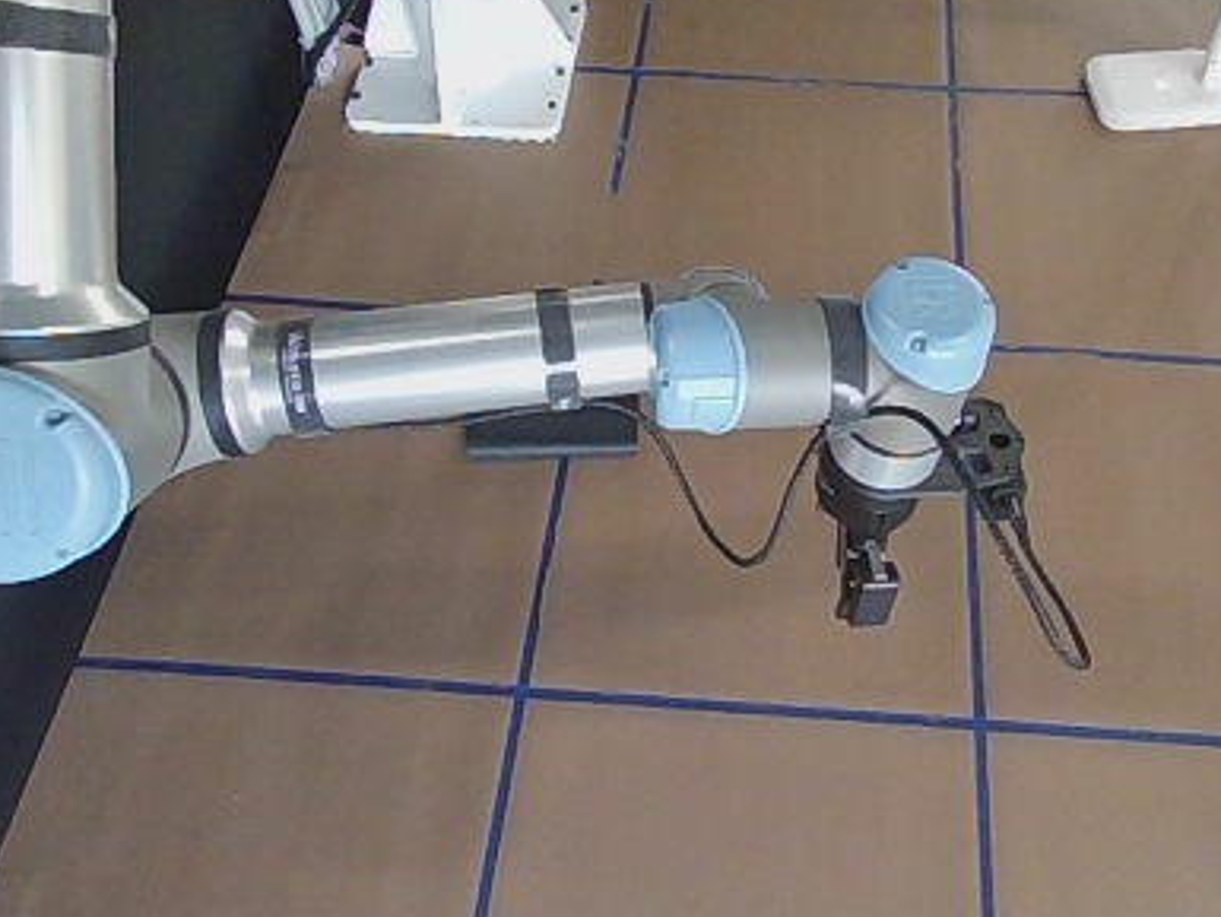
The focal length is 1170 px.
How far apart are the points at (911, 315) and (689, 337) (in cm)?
12.3
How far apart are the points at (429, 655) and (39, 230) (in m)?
0.571
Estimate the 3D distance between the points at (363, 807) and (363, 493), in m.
0.300
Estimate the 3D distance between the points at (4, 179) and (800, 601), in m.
0.719
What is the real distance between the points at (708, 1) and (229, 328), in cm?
99.5
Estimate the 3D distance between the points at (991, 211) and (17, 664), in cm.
110.5
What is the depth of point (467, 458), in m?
1.156
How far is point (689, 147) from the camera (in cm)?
140.4
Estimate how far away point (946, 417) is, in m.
0.694
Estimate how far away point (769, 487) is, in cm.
113.8
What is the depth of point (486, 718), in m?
1.010
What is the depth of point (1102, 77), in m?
1.450
